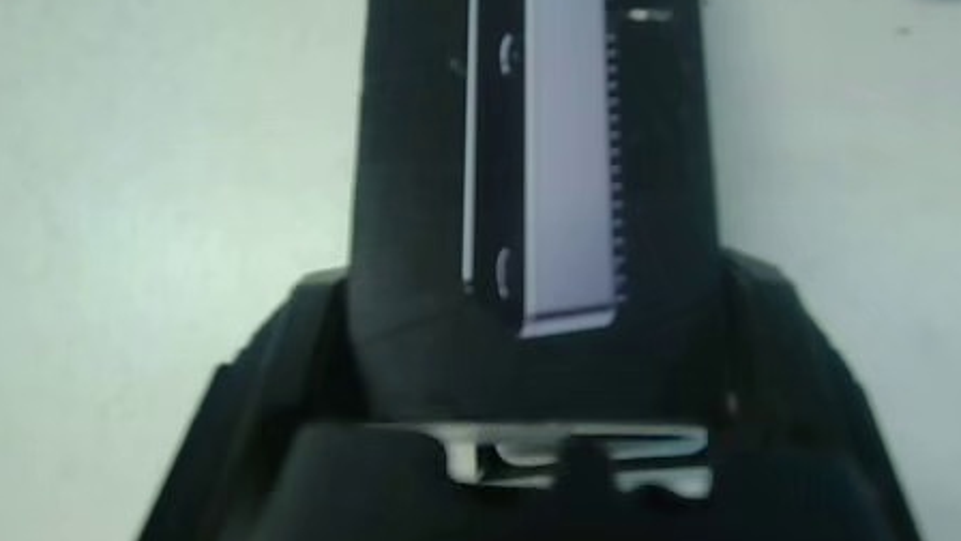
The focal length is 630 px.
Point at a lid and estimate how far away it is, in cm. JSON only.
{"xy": [528, 82], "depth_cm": 9.8}
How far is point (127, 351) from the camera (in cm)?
15.0
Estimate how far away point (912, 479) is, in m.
0.145
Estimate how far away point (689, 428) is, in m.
0.090
